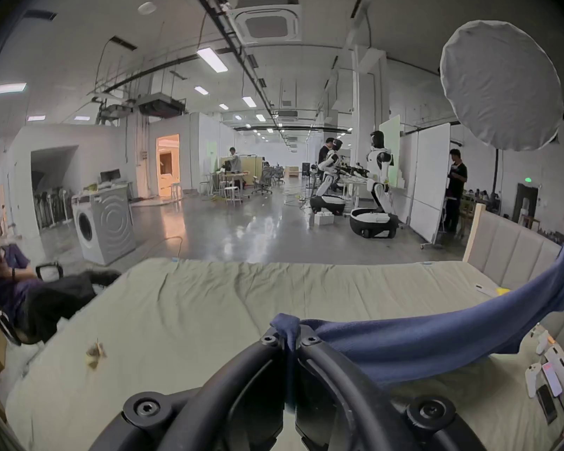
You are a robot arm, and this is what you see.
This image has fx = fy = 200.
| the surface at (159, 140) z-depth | 593.8 cm |
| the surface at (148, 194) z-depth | 617.6 cm |
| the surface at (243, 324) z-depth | 58.4 cm |
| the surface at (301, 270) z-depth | 93.8 cm |
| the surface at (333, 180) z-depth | 387.6 cm |
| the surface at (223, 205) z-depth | 501.4 cm |
